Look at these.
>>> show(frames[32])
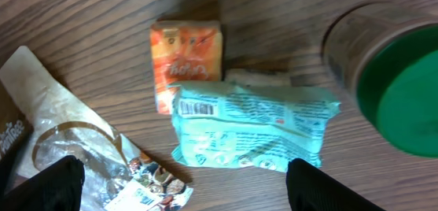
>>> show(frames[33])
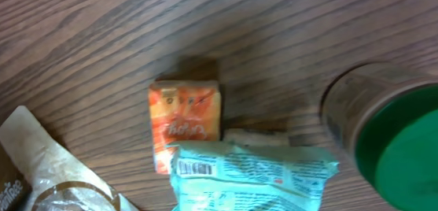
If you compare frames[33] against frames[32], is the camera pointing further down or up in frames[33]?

up

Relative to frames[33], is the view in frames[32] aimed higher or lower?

lower

